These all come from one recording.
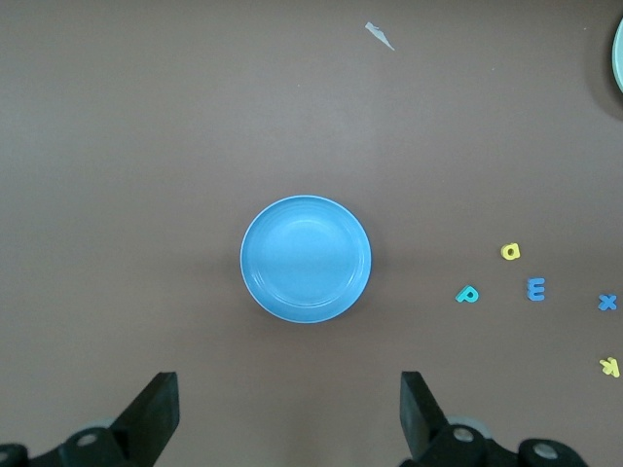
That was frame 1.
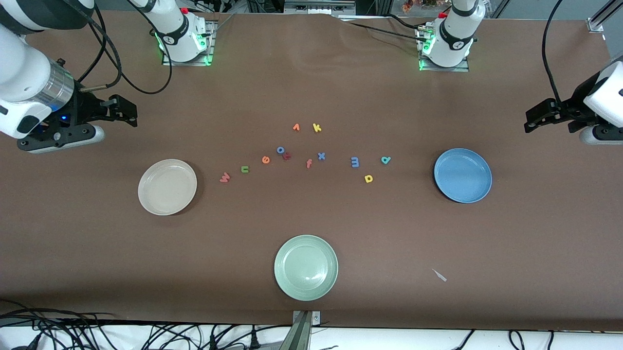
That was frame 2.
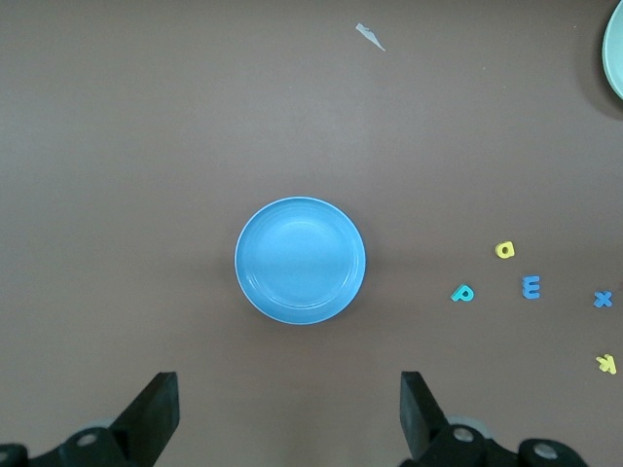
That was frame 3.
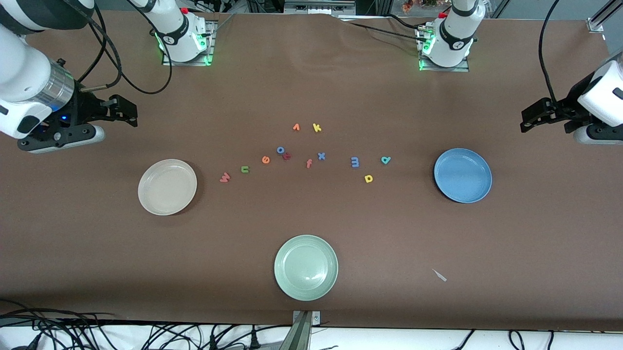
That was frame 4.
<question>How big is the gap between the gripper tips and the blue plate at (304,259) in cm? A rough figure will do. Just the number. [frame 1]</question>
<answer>43</answer>
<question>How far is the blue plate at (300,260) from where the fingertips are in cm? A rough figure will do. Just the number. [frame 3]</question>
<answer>43</answer>
